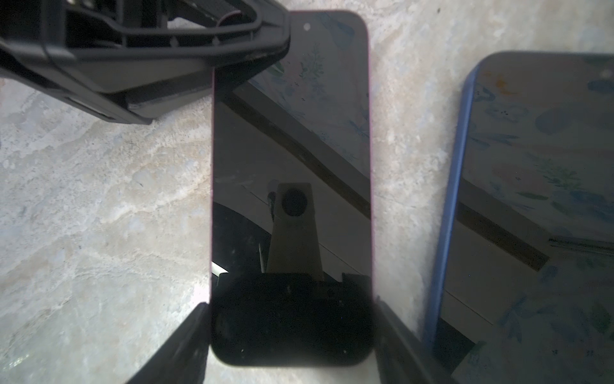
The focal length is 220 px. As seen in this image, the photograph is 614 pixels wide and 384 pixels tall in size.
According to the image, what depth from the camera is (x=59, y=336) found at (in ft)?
0.441

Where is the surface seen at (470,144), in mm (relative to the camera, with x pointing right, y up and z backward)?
(74, 18, -88)

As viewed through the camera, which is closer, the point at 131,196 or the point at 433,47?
the point at 433,47

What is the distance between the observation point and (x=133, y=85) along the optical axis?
8.5 cm

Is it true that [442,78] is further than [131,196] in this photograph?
No

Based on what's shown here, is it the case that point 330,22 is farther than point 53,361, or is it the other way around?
point 53,361

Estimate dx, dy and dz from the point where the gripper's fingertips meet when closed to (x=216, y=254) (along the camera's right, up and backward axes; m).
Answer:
(-0.031, 0.025, 0.000)

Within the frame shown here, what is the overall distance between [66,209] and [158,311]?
0.312 feet

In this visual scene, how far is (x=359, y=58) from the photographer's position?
0.329 ft

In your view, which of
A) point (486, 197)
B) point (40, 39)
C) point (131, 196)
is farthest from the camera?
point (131, 196)

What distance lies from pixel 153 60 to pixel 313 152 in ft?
0.220

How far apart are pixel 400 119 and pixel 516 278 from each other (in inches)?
2.95

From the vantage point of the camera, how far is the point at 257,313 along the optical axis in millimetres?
92

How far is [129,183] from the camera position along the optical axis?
13.5 cm

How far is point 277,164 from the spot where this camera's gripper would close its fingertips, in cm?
6.2

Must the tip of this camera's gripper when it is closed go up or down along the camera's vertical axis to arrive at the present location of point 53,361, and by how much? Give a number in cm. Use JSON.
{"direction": "down", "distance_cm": 4.8}

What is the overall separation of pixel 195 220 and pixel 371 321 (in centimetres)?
10.0

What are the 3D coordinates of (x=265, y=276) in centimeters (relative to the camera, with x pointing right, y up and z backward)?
(-1.1, -3.4, -9.3)

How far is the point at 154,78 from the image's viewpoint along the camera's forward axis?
8.5 centimetres

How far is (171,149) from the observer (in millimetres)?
130

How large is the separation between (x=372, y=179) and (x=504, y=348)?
7.7 cm

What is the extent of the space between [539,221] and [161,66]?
0.498 ft

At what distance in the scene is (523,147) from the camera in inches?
3.31

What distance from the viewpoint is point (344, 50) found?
0.331 ft

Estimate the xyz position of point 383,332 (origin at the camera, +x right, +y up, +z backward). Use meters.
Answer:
(0.033, -0.047, -0.077)

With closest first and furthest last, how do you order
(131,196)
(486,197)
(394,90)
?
(486,197), (394,90), (131,196)

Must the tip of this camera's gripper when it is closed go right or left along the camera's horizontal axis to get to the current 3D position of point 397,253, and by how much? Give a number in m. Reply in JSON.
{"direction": "right", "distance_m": 0.050}
